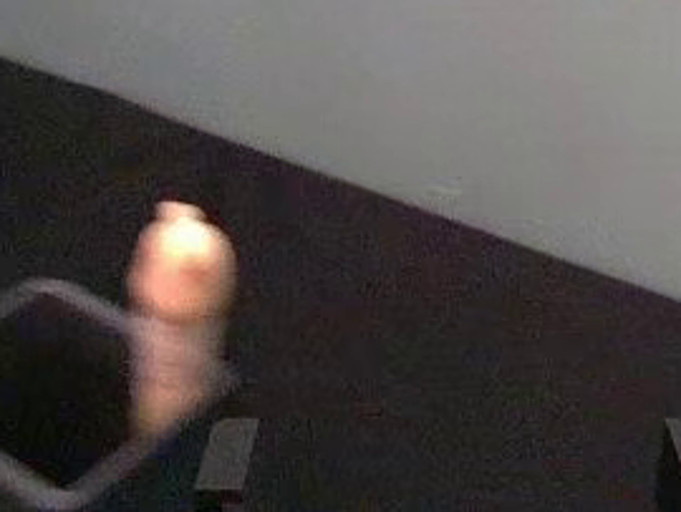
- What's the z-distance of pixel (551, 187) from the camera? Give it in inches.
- 19.3 in
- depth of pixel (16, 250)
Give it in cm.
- 49.2 cm
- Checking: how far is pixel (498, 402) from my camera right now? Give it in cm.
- 40.8 cm
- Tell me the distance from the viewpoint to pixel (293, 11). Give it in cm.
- 53.5 cm
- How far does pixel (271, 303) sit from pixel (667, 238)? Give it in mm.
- 189 mm
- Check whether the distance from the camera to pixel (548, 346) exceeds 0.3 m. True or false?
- true
